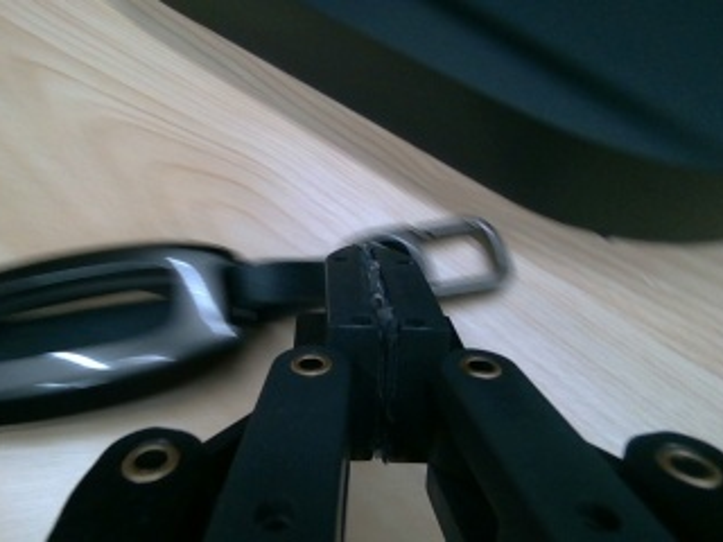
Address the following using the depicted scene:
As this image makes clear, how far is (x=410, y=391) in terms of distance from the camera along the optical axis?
0.078 m

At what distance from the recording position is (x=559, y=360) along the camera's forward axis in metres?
0.118

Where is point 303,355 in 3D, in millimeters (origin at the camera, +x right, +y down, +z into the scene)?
(-9, 13, 74)

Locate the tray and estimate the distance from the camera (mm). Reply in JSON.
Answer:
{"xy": [581, 170], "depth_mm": 119}

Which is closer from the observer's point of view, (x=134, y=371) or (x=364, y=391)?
(x=364, y=391)

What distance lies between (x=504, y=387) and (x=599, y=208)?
0.254ft

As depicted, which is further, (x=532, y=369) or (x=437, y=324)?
(x=532, y=369)

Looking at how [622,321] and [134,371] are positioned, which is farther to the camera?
[622,321]

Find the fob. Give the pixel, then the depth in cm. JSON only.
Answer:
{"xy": [41, 339], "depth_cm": 10.5}

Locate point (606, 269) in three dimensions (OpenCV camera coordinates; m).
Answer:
(0.063, 0.000, 0.130)

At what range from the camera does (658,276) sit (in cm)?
13.0

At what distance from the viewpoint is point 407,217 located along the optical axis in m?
0.135

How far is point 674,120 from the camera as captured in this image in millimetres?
154

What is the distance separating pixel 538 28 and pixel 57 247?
0.169m

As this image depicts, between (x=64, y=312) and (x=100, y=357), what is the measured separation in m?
0.017

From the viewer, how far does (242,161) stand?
0.466 feet

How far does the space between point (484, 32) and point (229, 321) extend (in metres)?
0.134

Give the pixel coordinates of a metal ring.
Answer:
[464, 256]

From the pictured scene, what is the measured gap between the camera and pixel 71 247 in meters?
0.126

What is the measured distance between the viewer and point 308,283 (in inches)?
3.77
